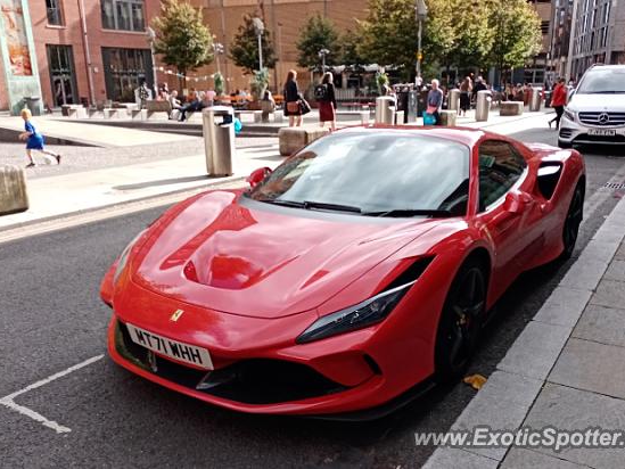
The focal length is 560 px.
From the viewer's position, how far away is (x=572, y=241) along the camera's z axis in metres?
5.29

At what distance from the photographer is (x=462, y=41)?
3371 centimetres

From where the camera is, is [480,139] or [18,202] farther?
[18,202]

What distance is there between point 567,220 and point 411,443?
10.7 ft

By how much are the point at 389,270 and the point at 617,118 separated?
37.3ft

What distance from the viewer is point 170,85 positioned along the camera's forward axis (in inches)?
2267

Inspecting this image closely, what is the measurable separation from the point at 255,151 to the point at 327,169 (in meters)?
10.6

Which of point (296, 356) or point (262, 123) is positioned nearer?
point (296, 356)

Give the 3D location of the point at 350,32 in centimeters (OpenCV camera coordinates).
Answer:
(351, -1883, 5222)

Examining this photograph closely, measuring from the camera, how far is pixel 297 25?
6182 centimetres

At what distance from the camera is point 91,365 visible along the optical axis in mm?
3358

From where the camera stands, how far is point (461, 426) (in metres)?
2.69

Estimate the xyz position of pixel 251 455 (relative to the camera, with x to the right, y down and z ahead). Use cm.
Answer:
(-27, 99, 252)

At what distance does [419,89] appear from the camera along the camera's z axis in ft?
79.4

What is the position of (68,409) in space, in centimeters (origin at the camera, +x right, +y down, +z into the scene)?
(-125, 90, 290)

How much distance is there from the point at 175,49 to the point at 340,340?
46.4 metres

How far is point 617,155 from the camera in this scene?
12486 mm

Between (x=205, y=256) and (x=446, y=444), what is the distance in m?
1.51

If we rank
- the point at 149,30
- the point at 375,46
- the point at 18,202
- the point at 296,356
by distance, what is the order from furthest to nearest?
the point at 149,30 → the point at 375,46 → the point at 18,202 → the point at 296,356

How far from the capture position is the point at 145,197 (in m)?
8.67

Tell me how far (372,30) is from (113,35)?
2496 cm

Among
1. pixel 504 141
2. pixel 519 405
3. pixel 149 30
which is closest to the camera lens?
pixel 519 405
